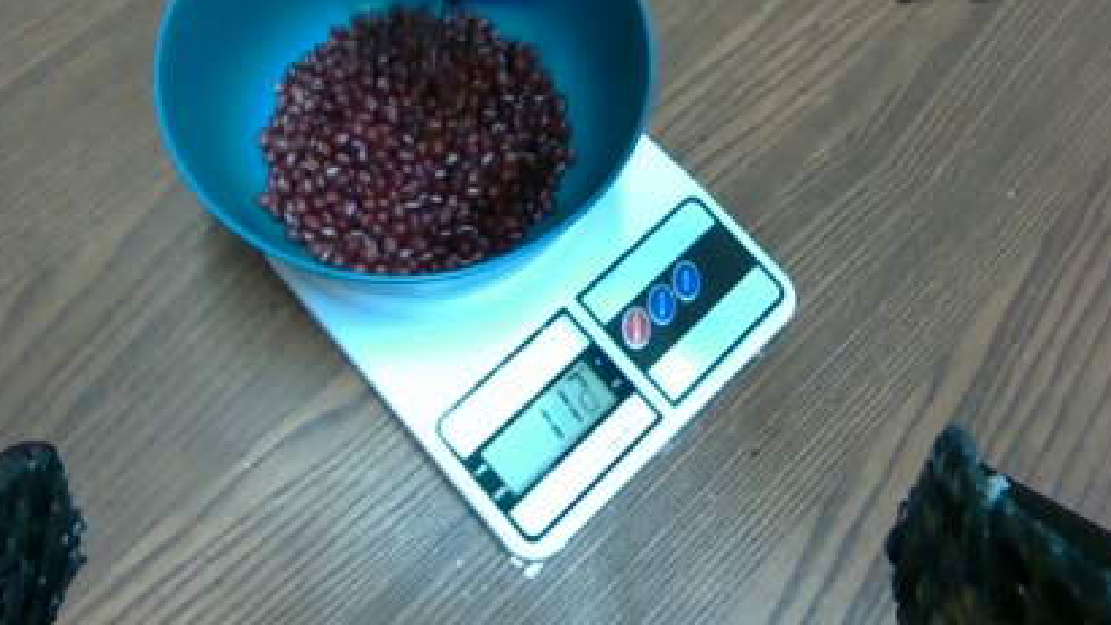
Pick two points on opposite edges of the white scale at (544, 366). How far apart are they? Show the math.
True size: about 15.1 cm
Edges: (403, 420), (688, 174)
Size in the image = sqrt((688 - 403)^2 + (420 - 174)^2) = 376 px
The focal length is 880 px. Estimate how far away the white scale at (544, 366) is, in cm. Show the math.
Depth = focal length * true size / size in the image = 880 * 15.1 / 376 = 35.3 cm
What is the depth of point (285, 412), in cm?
34.2
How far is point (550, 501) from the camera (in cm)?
31.6
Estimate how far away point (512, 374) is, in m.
0.33
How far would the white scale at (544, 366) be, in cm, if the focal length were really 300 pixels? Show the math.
Depth = focal length * true size / size in the image = 300 * 15.1 / 376 = 12.0 cm
